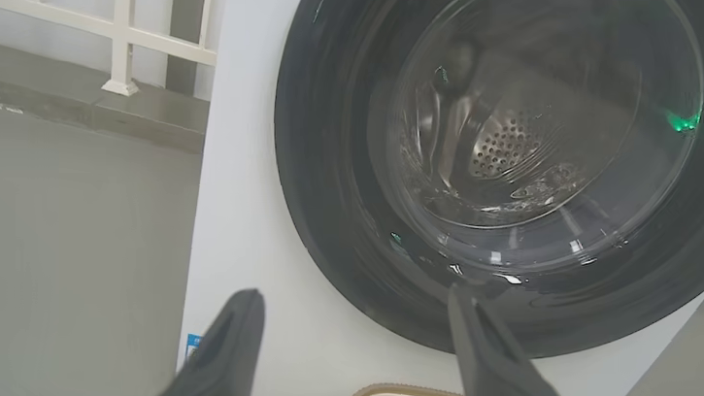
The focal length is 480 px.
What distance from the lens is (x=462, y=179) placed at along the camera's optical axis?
1.724ft

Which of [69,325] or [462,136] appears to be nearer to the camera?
[462,136]

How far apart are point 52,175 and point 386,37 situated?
0.91 meters

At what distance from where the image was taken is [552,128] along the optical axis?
0.50 m

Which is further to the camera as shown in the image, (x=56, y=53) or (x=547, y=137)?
(x=56, y=53)

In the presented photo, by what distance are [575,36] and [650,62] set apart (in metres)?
0.07

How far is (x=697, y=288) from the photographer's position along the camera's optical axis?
0.48 m

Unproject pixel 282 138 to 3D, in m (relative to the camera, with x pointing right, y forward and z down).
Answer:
(-0.060, 0.427, -0.050)

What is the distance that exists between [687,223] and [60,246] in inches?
36.35

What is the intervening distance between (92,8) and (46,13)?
0.378 feet

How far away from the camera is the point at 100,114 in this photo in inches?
49.11

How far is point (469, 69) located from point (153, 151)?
101.2 centimetres

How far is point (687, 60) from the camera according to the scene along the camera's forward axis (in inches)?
16.71

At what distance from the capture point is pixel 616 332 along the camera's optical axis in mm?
504

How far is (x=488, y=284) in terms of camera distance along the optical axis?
50.5 cm

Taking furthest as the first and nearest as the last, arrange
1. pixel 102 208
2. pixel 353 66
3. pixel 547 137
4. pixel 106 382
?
pixel 102 208 → pixel 106 382 → pixel 547 137 → pixel 353 66

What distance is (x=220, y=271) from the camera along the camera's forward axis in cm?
51.5

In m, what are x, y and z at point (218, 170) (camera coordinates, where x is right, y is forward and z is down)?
(-0.126, 0.467, -0.025)

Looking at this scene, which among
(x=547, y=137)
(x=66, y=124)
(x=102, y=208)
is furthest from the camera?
(x=66, y=124)

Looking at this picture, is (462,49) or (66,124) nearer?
(462,49)

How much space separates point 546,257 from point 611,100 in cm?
17.9

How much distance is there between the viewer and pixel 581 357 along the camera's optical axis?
1.922 feet

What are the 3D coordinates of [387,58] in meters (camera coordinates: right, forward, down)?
(0.032, 0.426, -0.119)
